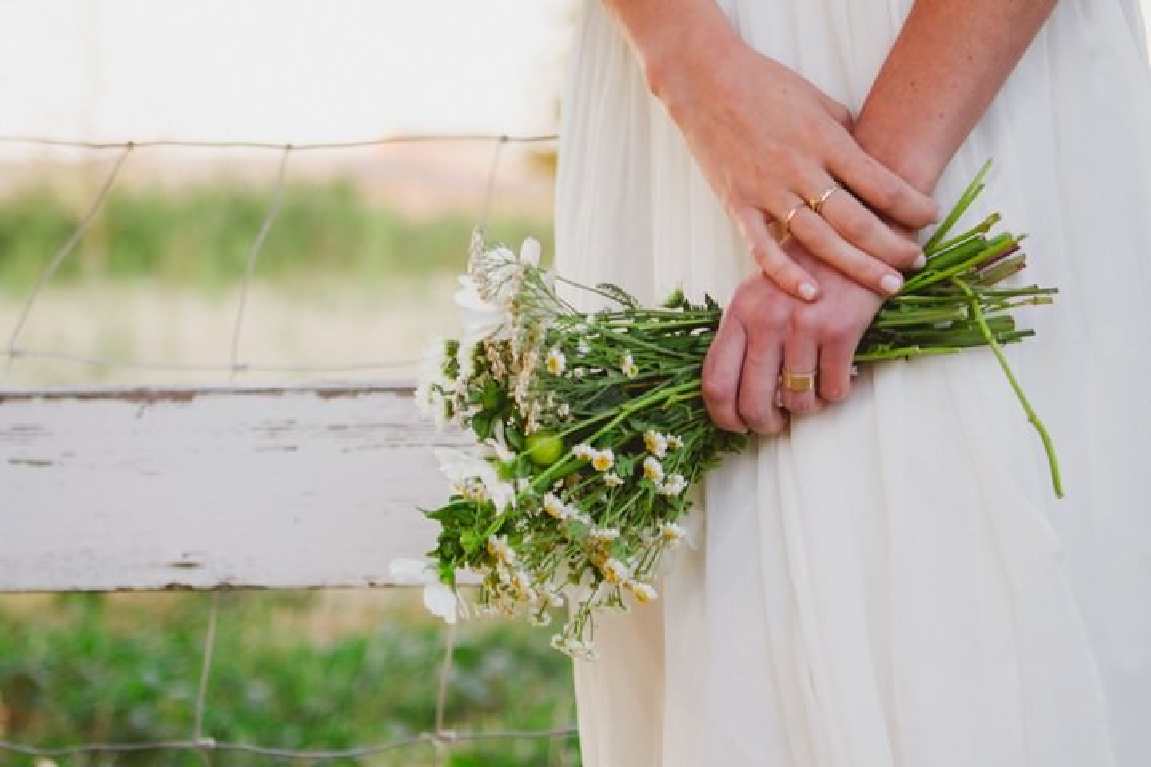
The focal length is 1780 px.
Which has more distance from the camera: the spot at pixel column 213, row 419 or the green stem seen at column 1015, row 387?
spot at pixel column 213, row 419

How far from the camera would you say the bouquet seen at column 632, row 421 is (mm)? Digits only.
962

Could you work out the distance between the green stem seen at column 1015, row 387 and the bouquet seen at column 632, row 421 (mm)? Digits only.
202

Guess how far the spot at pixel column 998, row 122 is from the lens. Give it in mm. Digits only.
976

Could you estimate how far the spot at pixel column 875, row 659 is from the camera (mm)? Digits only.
933

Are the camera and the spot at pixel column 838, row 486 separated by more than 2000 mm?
no

